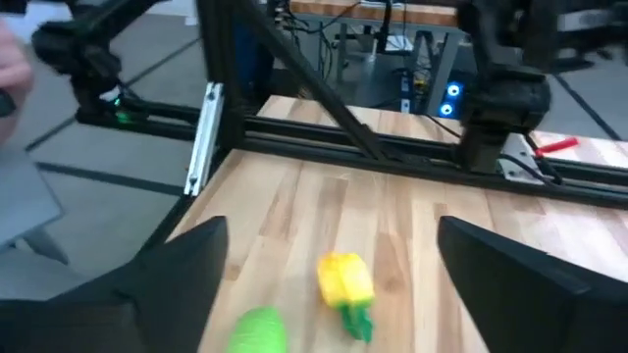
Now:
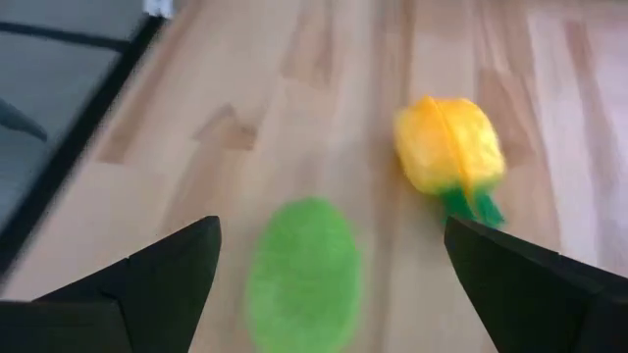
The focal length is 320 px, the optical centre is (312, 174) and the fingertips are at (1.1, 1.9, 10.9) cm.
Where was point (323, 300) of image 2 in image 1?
out of view
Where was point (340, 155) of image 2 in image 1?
[289, 285]
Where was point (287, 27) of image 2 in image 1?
[267, 204]
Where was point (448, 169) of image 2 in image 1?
[340, 294]
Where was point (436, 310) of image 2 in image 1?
out of view
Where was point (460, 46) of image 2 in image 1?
[369, 218]
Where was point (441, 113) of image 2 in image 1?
[337, 262]
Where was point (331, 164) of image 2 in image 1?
[282, 290]
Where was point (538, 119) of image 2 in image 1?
[411, 264]
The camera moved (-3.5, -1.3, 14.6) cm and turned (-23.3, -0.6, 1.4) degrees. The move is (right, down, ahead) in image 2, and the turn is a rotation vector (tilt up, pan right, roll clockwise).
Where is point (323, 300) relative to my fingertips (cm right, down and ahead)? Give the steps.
In image 1: out of view, so can't triangulate
Depth by eye ≈ 13.7 cm
Right of the camera = (x - centre x) * depth / focal length = (323 - 312) * 13.7 / 320 = 0.5 cm
Down from the camera = (y - centre y) * depth / focal length = (300 - 174) * 13.7 / 320 = 5.4 cm
Offset = (right, down, depth) - fingertips = (0.5, 5.4, 13.7) - (1.1, 1.9, 10.9) = (-0.6, 3.5, 2.8) cm
Would closing now pinch that exact spot? no
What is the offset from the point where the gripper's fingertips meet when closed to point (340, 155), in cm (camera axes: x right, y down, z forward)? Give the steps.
In image 1: (289, 285)
Lens distortion: small
Corrected for the turn = (289, 285) rotated by (23.3, 0.6, -1.4) degrees = (295, 151)
Shift in x = 295 - 340 = -45 px
Pixels from centre = 295 - 312 = -17 px
Depth = (focal length * move right - pixels from centre * move ahead) / shift = (320 * (-3.5) - (-17) * 14.6) / (-45) = (-1120 - (-248.2)) / (-45) = -871.8 / (-45) = 19.4 cm
Right of the camera = (x - centre x) * depth / focal length = (340 - 312) * 19.4 / 320 = 1.7 cm
Down from the camera = (y - centre y) * depth / focal length = (155 - 174) * 19.4 / 320 = -1.2 cm
Offset = (right, down, depth) - fingertips = (1.7, -1.2, 19.4) - (1.1, 1.9, 10.9) = (0.6, -3.1, 8.5) cm
Would closing now pinch that exact spot? no
